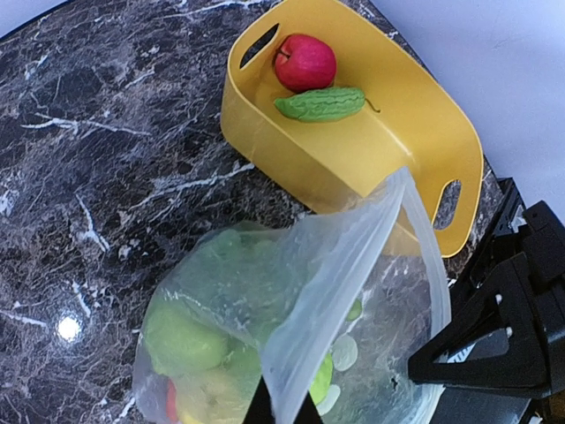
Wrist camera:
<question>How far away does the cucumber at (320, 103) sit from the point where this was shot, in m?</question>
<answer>0.347 m</answer>
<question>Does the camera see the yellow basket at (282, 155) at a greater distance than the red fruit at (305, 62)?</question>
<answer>No</answer>
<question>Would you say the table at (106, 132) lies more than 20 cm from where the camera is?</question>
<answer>Yes</answer>
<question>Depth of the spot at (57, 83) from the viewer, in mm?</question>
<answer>285 mm</answer>
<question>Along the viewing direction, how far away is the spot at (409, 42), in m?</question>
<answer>0.557 m</answer>
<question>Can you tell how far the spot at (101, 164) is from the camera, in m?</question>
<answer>0.291 m</answer>
